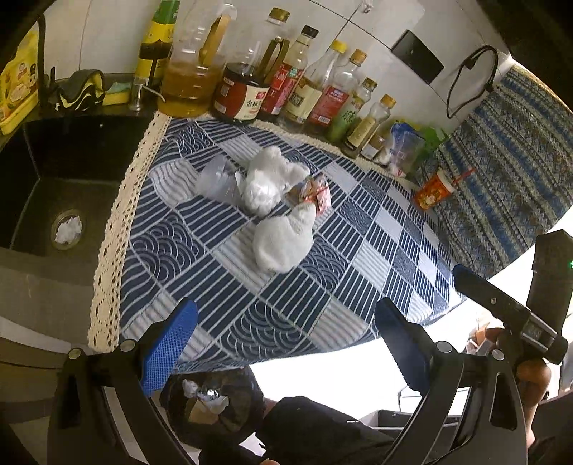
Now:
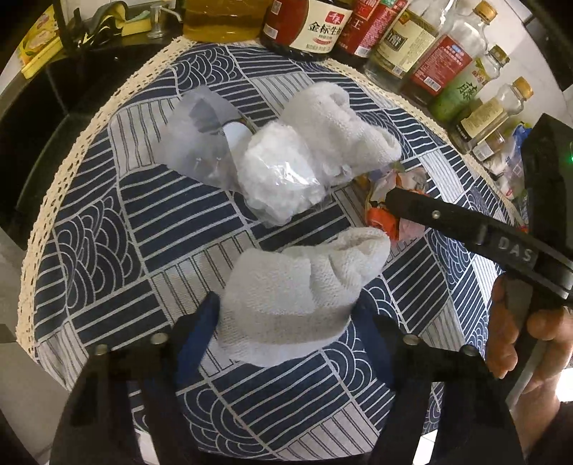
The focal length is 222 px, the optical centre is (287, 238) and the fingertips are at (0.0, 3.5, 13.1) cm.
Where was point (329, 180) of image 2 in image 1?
[281, 191]
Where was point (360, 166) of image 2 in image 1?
[293, 182]
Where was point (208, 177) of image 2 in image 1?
[230, 198]
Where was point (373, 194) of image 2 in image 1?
[302, 194]
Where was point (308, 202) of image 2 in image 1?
[275, 202]
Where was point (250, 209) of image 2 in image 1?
[251, 210]
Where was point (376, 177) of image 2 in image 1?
[300, 186]
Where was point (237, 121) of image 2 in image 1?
[237, 171]
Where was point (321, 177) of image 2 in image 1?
[279, 190]
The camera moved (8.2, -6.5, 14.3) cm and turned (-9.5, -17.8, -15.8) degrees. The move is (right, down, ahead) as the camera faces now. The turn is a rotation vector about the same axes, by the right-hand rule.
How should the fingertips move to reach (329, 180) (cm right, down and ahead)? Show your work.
In image 1: (281, 191)
Lens distortion: small
Corrected for the turn = (281, 191) rotated by (9.5, 17.8, 15.8) degrees = (373, 158)
Shift in x = 373 - 329 = 44 px
Pixels from centre = 373 - 287 = 86 px
Depth = (focal length · move right - pixels from centre · move ahead) / shift = (222 · 8.2 - 86 · 14.3) / 44 = (1820.4 - 1229.8) / 44 = 590.6 / 44 = 13.4 cm
Right of the camera ≈ 2.6 cm
Down from the camera ≈ -3.7 cm
Offset = (right, down, depth) - fingertips = (2.6, -3.7, 13.4) - (0.0, 3.5, 13.1) = (2.6, -7.2, 0.3) cm
If I closed now, would that point be between the fingertips? no
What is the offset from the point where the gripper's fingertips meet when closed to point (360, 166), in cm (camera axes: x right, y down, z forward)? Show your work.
In image 1: (293, 182)
Lens distortion: small
Corrected for the turn = (293, 182) rotated by (9.5, 17.8, 15.8) degrees = (390, 150)
Shift in x = 390 - 360 = 30 px
Pixels from centre = 390 - 287 = 103 px
Depth = (focal length · move right - pixels from centre · move ahead) / shift = (222 · 8.2 - 103 · 14.3) / 30 = (1820.4 - 1472.9) / 30 = 347.5 / 30 = 11.6 cm
Right of the camera ≈ 4.2 cm
Down from the camera ≈ -4.1 cm
Offset = (right, down, depth) - fingertips = (4.2, -4.1, 11.6) - (0.0, 3.5, 13.1) = (4.2, -7.6, -1.5) cm
If I closed now, would that point be between the fingertips? no
